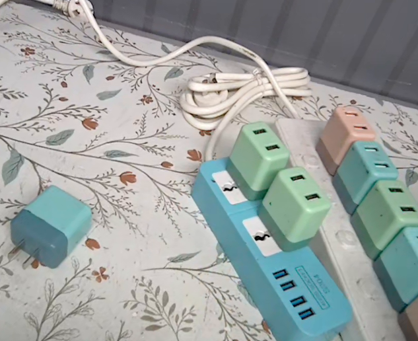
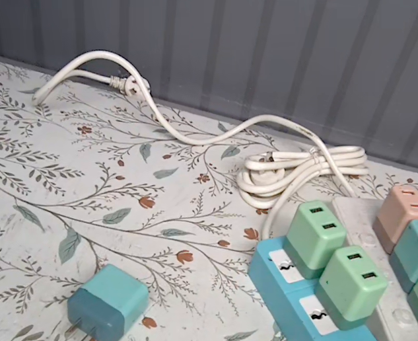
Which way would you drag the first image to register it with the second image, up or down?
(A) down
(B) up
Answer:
A
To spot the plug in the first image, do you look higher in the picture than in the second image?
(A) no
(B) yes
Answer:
B
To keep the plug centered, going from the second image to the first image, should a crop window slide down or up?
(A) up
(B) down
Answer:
A
